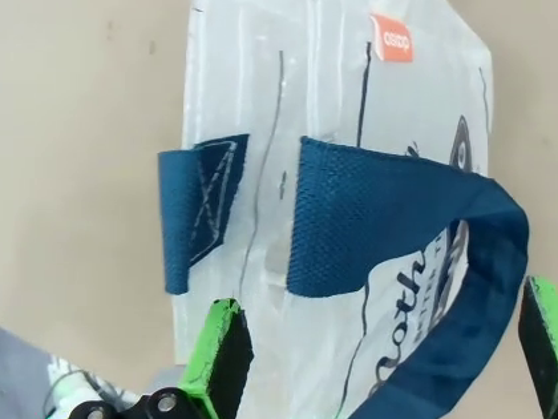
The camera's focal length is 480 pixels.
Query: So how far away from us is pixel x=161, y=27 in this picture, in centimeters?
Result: 40.9 centimeters.
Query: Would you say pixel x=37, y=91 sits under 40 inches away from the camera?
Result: Yep.
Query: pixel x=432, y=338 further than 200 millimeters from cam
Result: Yep.
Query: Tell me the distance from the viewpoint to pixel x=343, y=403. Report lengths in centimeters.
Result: 19.1 centimeters.
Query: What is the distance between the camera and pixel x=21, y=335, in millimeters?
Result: 581 millimeters.
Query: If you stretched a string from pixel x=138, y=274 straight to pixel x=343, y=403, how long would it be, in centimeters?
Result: 35.0 centimeters.
